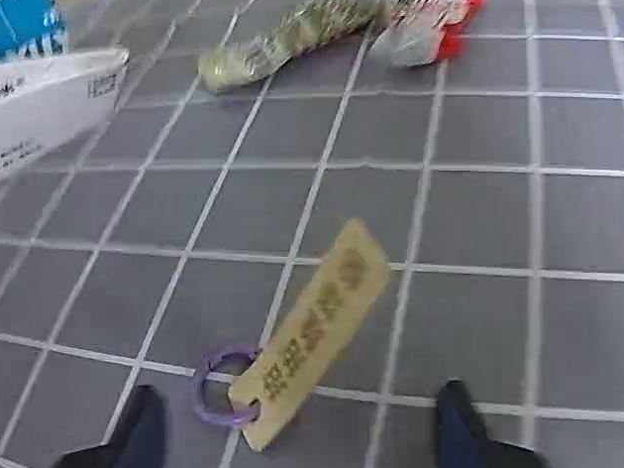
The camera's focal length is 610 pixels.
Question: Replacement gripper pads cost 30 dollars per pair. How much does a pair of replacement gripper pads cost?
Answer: A pair of replacement gripper pads costs 30 dollars.

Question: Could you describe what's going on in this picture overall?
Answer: A pale yellowish tag with a purple ring lies on a grey surface marked with a grid of white lines. Behind it are a greenish elongated item, a red and white item and, at the left, a white item with blue near it. Blurry dark gripper tips show at the bottom of the view.

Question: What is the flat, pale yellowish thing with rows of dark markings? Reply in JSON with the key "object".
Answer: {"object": "tag"}

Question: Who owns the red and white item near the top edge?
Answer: Can't tell from the photo.

